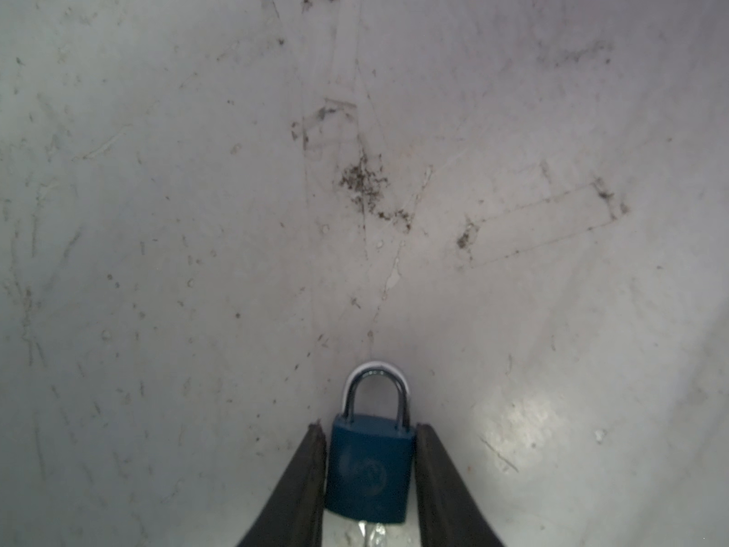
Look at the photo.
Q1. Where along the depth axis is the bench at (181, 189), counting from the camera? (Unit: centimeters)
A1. 10.6 centimeters

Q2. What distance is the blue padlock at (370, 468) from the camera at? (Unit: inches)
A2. 3.4 inches

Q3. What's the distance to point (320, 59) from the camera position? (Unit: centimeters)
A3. 10.1 centimeters

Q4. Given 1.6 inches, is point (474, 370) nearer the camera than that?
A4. no

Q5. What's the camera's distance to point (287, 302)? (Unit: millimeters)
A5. 102 millimeters

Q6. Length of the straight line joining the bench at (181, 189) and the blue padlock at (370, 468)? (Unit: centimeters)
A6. 10.2 centimeters

